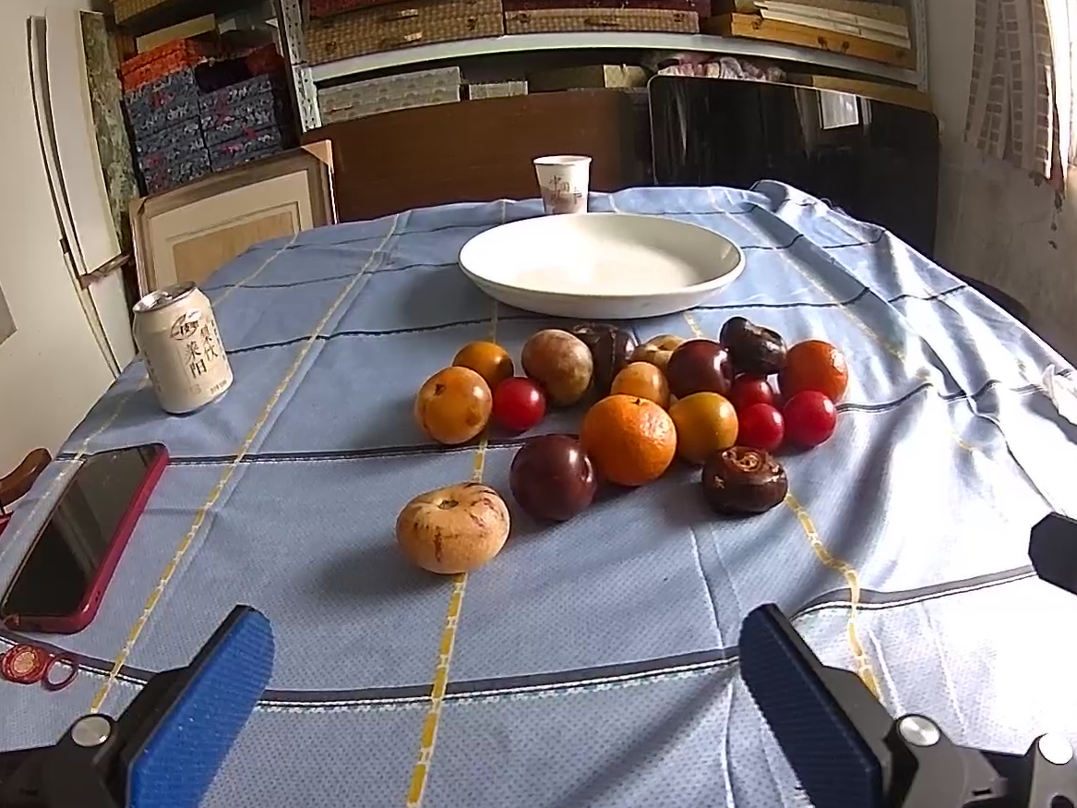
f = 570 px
Input: If rows were numbered upward starting from the bottom edge, which of the tan fruit at (448, 530) or the white drink can at (177, 334) would be in a higher-numbered row?
Output: The white drink can
Input: Measuring sideways from the white drink can at (177, 334), which edge of the frame, right or left, could a ruler reach in the shortest distance?
Output: Left
Input: Suppose the white drink can at (177, 334) and the tan fruit at (448, 530) swapped positions. From the camera's view, which side of the tan fruit at (448, 530) would the white drink can at (177, 334) sit on, right or left?
Output: Right
